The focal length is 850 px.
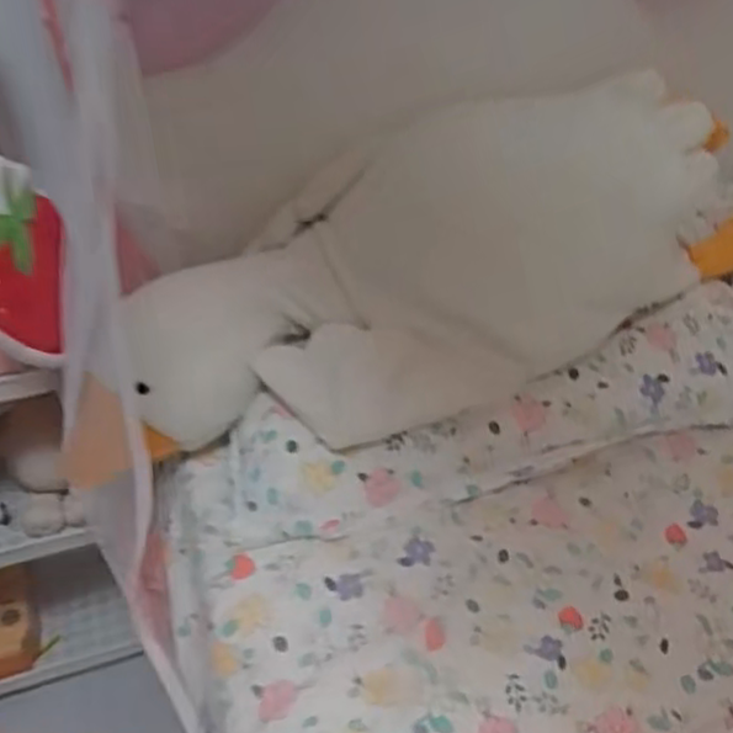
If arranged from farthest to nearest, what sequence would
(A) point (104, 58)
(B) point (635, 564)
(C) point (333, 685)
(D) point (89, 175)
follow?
1. (D) point (89, 175)
2. (A) point (104, 58)
3. (B) point (635, 564)
4. (C) point (333, 685)

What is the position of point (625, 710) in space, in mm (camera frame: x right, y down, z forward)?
(234, 310, 739)

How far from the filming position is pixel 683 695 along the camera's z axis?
0.748 m

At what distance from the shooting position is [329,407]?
91.6 centimetres

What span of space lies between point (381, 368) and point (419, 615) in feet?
0.882

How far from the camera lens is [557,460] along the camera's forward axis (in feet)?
3.129

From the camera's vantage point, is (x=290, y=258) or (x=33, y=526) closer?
(x=290, y=258)

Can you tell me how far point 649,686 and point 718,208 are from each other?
2.311 ft

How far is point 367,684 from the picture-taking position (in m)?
0.767

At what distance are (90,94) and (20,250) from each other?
0.234m

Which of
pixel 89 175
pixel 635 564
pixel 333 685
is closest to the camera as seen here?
pixel 333 685

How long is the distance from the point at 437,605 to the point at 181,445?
1.092 ft

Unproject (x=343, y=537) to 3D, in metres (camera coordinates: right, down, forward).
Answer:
(-0.022, 0.178, 0.884)

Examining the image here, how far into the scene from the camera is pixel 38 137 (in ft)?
3.519

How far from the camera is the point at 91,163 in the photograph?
3.559 ft

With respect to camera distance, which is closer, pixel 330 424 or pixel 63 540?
pixel 330 424

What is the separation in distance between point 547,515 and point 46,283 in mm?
568

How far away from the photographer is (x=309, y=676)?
2.573 ft

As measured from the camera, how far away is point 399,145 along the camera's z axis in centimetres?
102.5

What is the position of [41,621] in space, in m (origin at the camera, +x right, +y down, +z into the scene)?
(-0.498, 0.397, 1.375)

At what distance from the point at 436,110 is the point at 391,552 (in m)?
0.532

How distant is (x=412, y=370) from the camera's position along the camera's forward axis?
0.945 meters

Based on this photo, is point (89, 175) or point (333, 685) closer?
point (333, 685)
